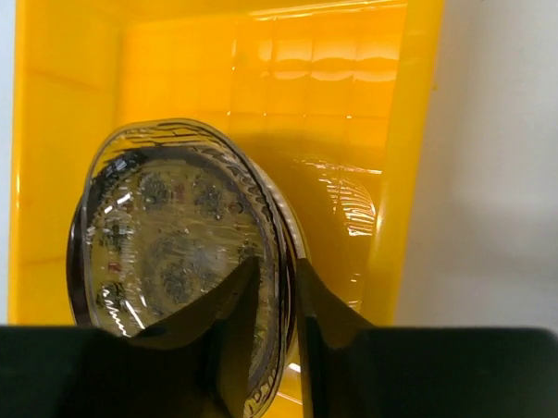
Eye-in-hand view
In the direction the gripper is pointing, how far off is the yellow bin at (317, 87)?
10.1 centimeters
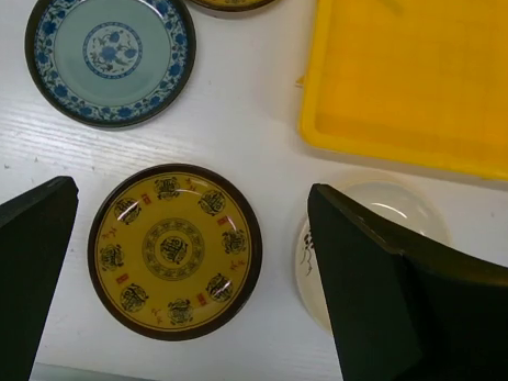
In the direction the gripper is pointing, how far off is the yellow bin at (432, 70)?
24.5 centimeters
